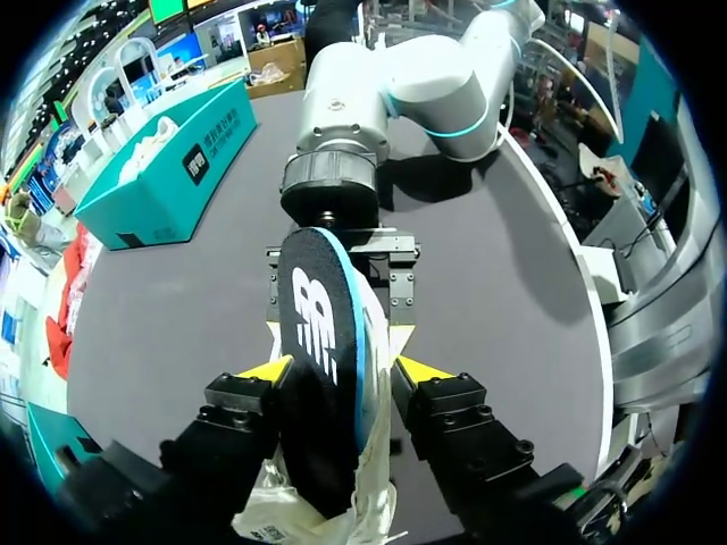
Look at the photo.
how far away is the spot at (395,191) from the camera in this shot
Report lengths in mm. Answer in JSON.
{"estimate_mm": 333}
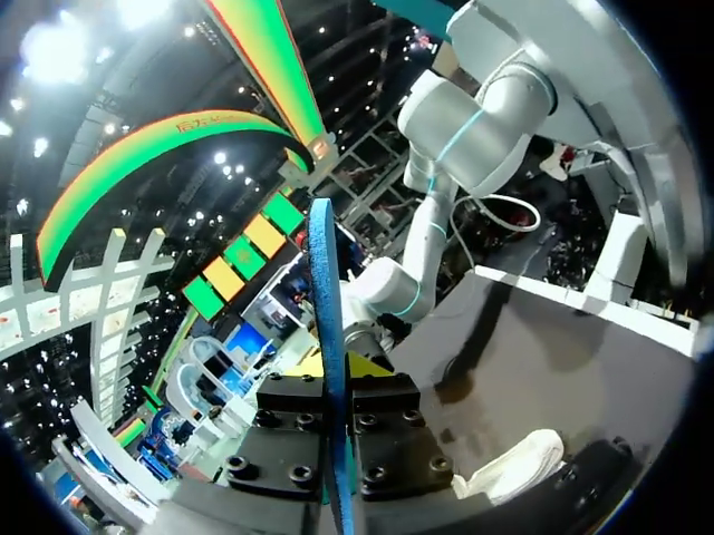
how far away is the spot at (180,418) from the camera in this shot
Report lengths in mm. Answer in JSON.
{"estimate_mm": 4129}
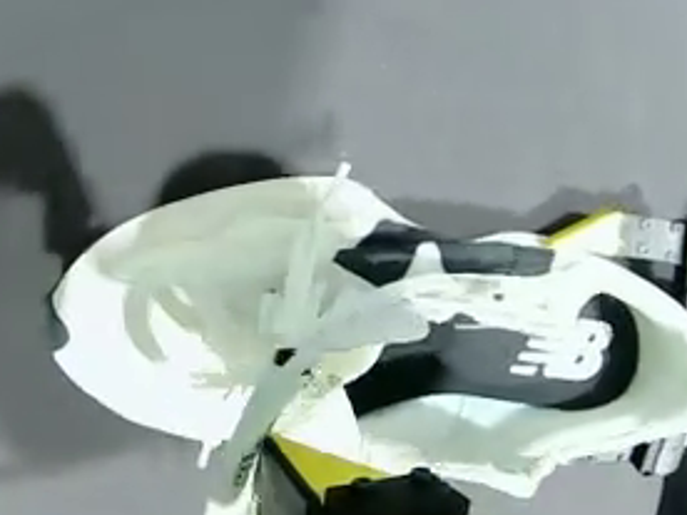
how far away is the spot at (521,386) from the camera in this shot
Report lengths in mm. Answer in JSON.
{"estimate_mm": 241}
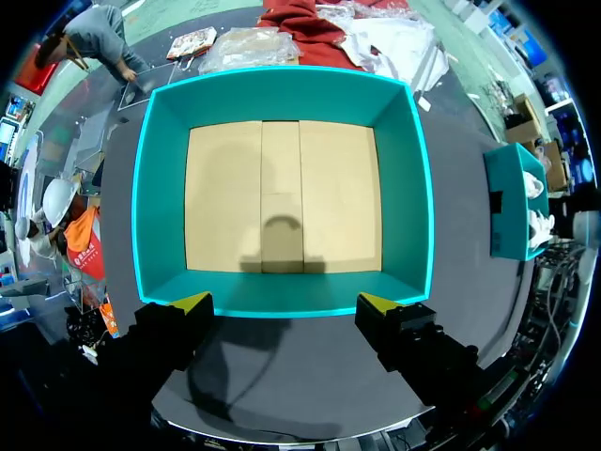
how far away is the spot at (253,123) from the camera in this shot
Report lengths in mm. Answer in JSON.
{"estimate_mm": 323}
